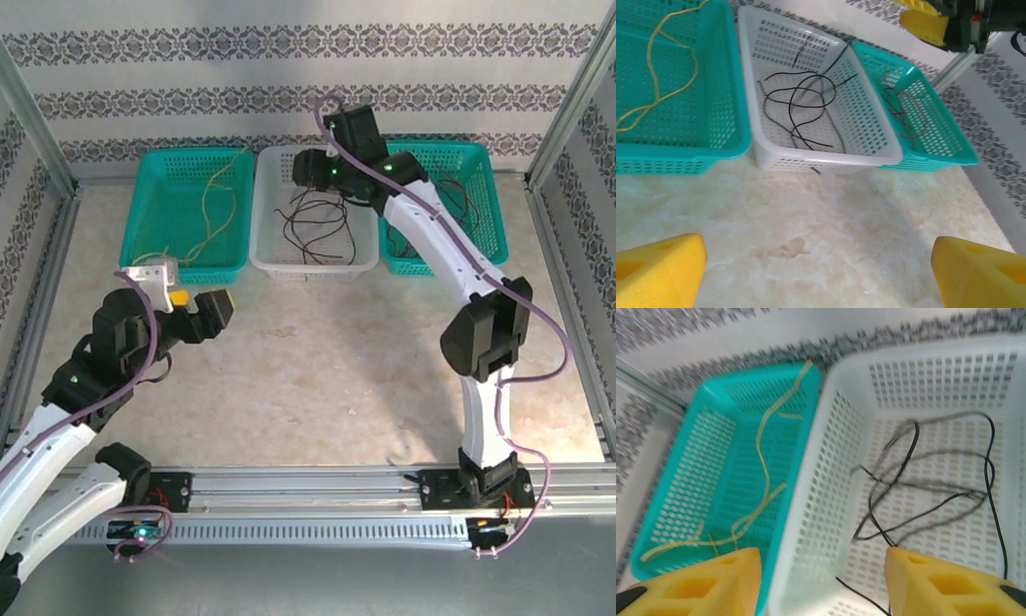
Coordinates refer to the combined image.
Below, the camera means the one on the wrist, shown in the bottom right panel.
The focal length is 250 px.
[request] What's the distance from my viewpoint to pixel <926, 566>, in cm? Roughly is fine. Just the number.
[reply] 7
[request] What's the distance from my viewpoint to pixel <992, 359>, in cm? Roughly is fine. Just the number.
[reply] 28
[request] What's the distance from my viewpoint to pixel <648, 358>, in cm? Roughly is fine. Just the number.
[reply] 52
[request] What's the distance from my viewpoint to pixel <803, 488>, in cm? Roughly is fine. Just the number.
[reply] 30
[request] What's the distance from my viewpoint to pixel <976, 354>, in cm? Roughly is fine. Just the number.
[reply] 28
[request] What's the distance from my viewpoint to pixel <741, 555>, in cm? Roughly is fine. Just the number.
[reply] 8
